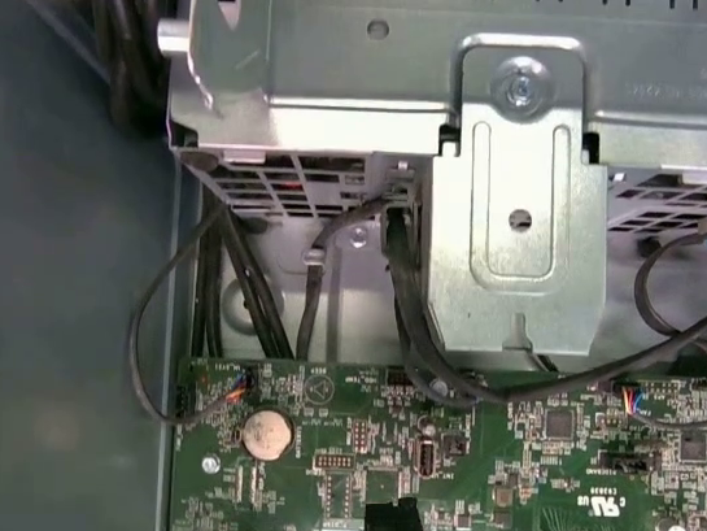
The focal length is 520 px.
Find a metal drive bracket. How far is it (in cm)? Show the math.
Location: (514, 222)
Opposite edges: (513, 346), (517, 35)
Apparent span = √((517 - 513)² + (346 - 35)²) = 311 px
True span ≈ 8.6 cm
Depth = focal length · true span / apparent span = 520 · 8.6 / 311 = 14.4 cm
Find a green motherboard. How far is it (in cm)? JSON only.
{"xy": [557, 482], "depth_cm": 21.6}
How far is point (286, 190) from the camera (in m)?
0.18
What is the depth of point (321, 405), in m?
0.22
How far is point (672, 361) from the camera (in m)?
0.23
